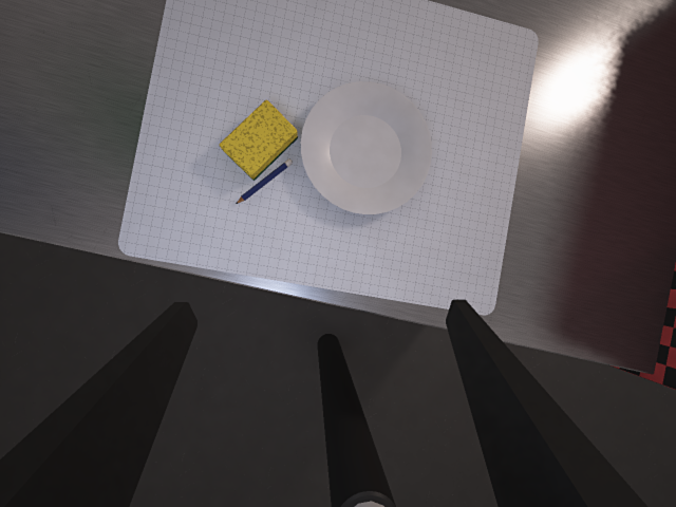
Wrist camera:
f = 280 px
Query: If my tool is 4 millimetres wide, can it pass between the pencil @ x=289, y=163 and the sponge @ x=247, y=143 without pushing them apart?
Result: Yes.
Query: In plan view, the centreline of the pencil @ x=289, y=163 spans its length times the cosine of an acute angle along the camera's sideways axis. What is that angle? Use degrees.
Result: 40
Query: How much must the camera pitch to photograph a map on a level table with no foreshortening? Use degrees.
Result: 6
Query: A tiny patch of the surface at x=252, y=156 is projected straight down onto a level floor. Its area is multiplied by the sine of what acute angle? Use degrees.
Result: 90
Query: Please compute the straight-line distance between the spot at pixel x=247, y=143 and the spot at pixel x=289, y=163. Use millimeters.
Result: 57
